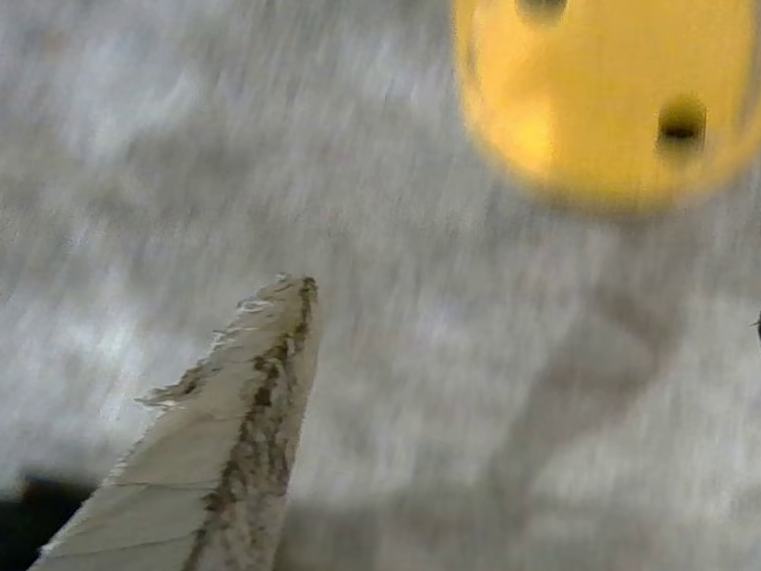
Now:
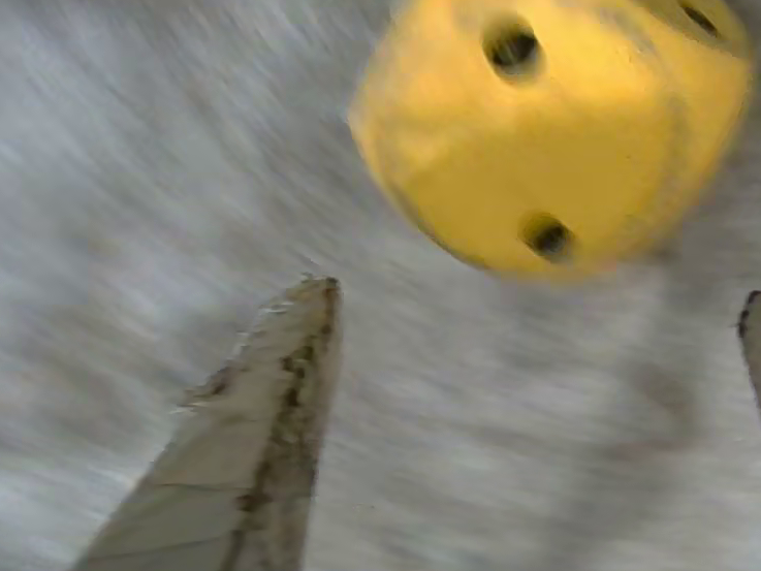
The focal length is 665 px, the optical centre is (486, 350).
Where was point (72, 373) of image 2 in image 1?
[17, 195]
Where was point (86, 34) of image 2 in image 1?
out of view
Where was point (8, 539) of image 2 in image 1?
out of view
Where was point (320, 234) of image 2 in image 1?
[309, 43]
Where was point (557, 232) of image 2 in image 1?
moved
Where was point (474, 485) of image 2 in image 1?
[445, 365]
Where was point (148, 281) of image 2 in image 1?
[108, 86]
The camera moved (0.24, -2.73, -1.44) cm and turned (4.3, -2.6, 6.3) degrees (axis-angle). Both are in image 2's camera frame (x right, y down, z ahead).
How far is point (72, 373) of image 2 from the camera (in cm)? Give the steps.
In image 1: (17, 195)
Lens distortion: small
With the camera's turn undone = (17, 195) rotated by (-4.3, 2.6, -6.3) degrees = (55, 299)
Shift in y = 299 - 373 = -74 px
Pixels from centre = 299 - 350 = -51 px
Depth = (focal length · move down - pixels from centre · move ahead) / shift = (665 · (-2.73) - (-51) · (-1.44)) / (-74) = (-1815.45 - 73.44) / (-74) = -1888.89 / (-74) = 25.5 cm
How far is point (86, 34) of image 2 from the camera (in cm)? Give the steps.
In image 1: out of view, so can't triangulate
Depth by eye ≈ 16.3 cm
